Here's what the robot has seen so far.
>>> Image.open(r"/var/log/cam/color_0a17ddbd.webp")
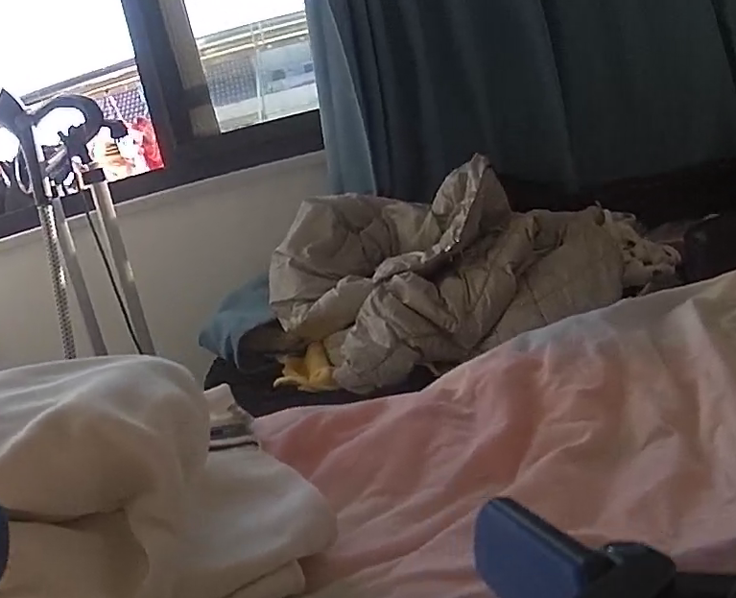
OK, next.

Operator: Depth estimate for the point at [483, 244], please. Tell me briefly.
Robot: I'd say 1.25 m.
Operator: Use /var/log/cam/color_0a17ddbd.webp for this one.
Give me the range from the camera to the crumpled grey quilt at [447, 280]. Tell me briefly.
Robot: The crumpled grey quilt at [447, 280] sits about 1.23 m away.
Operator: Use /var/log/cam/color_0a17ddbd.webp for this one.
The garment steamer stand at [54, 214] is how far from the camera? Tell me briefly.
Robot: It's about 1.33 m away.
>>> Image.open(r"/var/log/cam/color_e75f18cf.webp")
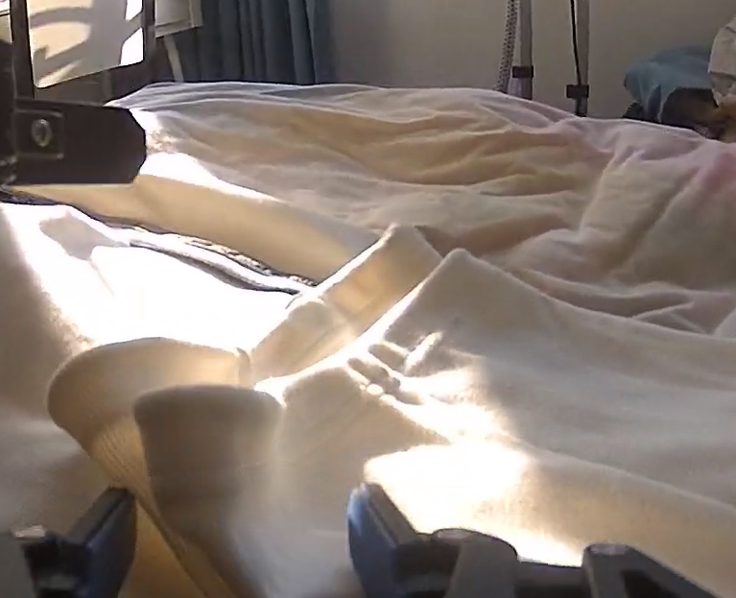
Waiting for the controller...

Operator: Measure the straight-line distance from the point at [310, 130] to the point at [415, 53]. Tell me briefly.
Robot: My estimate is 1.32 m.
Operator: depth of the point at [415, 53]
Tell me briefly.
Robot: Maybe 1.79 m.
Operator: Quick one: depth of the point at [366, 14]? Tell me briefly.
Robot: Maybe 1.80 m.
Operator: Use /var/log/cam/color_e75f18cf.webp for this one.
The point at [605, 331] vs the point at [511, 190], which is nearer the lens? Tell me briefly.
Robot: The point at [605, 331] is nearer.
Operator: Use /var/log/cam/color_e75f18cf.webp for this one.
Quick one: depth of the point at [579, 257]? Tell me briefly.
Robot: It's roughly 0.42 m from the lens.
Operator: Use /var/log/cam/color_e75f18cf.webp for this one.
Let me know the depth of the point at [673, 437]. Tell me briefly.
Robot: It's 0.23 m away.
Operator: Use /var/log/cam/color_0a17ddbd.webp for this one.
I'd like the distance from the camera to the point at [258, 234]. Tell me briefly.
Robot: Depth: 1.68 m.
